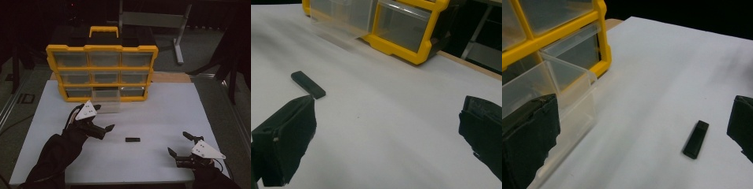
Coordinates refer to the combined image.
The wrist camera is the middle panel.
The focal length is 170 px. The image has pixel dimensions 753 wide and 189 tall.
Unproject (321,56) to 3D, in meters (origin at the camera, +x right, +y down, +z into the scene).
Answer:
(-0.105, -0.070, 0.318)

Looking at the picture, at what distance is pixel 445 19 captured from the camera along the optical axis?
0.33m

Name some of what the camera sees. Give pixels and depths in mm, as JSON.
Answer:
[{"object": "bar", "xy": [308, 84], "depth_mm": 233}]

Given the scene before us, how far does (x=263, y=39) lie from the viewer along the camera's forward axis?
1.083 ft

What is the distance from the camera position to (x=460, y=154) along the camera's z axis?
0.20 m

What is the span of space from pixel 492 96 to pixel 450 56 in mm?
155

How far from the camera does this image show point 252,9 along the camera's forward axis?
1.526ft

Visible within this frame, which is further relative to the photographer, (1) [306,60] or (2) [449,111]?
(1) [306,60]

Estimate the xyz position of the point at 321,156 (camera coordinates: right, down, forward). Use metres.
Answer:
(-0.053, 0.060, 0.162)

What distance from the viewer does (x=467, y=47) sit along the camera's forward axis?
1.78 m

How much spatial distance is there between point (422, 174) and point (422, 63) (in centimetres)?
26.0

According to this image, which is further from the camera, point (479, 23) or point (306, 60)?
point (479, 23)

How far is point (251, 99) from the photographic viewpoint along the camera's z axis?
20.2 centimetres

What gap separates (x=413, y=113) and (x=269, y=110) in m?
0.18

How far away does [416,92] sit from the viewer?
0.28 metres

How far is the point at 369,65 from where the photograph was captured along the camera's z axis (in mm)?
326

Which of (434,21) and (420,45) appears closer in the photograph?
(434,21)

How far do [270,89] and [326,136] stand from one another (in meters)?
0.11
